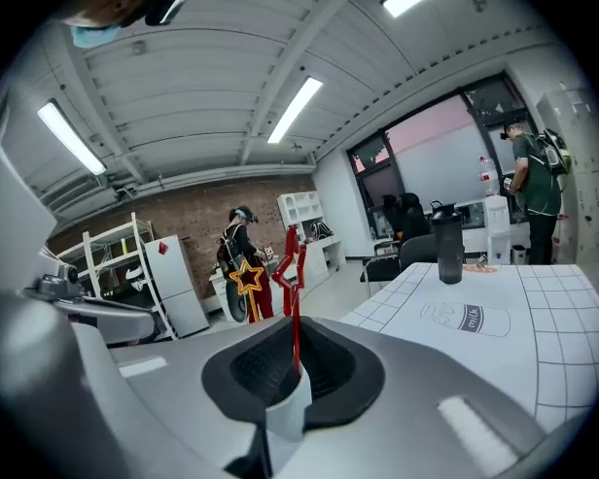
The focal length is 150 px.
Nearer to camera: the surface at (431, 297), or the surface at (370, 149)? surface at (431, 297)
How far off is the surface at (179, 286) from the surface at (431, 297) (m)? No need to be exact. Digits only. 2.6
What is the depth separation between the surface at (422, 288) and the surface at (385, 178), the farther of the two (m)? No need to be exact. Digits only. 2.3
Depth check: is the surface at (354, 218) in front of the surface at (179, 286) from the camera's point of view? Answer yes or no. no
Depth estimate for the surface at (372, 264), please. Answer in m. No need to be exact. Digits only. 1.3
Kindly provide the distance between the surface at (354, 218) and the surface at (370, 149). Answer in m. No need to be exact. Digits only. 1.5
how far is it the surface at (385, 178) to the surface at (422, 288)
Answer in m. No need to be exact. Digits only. 3.0
